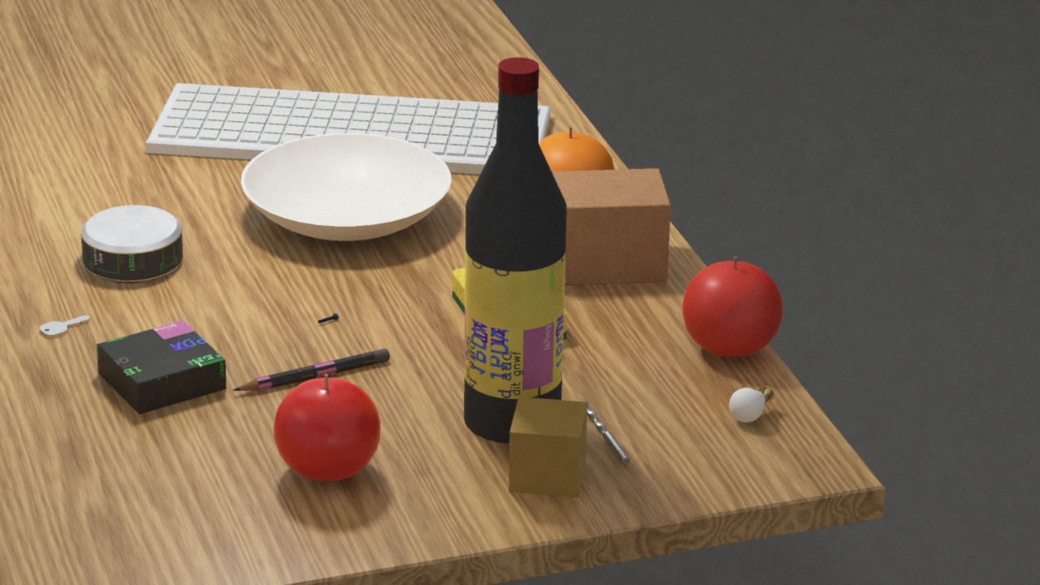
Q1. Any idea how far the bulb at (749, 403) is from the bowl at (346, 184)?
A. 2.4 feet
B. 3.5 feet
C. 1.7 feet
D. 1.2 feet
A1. C. 1.7 feet

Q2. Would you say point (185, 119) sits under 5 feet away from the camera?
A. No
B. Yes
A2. A. No

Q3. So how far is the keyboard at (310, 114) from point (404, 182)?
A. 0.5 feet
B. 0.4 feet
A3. A. 0.5 feet

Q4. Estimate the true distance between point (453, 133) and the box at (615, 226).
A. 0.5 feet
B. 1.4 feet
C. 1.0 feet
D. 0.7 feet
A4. C. 1.0 feet

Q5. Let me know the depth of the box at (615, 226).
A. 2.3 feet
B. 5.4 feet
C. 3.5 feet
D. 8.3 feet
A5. D. 8.3 feet

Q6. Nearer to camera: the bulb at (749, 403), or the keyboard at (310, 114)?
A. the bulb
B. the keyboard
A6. A. the bulb

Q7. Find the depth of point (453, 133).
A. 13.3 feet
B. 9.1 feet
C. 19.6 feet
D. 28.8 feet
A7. B. 9.1 feet

